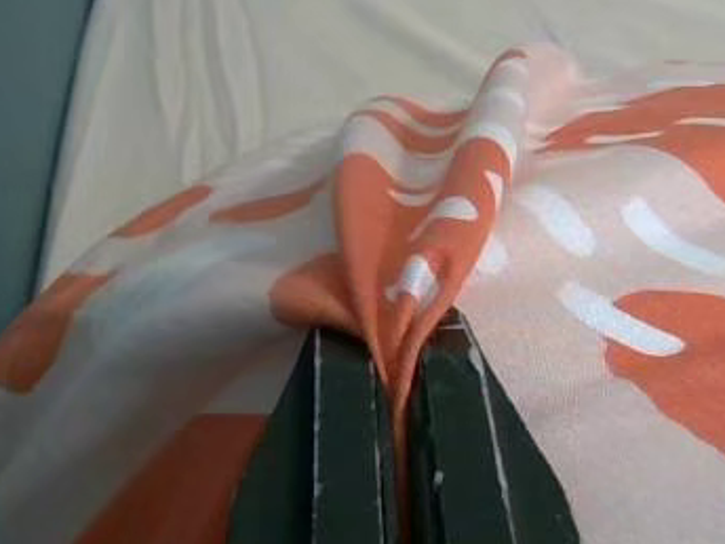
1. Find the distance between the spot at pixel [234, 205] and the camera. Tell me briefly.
About 15.1 cm from the camera.
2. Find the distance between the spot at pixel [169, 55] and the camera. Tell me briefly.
About 61.9 cm from the camera.
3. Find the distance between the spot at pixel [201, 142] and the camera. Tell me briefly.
About 56.6 cm from the camera.
